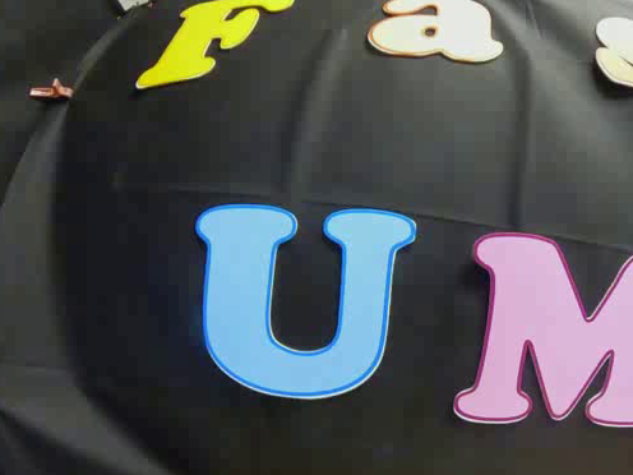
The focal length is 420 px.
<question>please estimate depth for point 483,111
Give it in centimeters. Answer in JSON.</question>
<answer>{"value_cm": 58.3}</answer>
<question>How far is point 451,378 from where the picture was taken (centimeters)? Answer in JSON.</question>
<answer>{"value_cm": 52.1}</answer>
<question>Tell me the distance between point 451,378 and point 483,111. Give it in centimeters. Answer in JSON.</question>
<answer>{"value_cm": 46.9}</answer>
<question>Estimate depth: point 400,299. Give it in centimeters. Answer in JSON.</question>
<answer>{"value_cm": 55.7}</answer>
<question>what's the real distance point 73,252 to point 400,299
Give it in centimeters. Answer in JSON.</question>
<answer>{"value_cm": 64.5}</answer>
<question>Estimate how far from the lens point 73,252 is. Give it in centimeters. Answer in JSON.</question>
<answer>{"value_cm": 72.9}</answer>
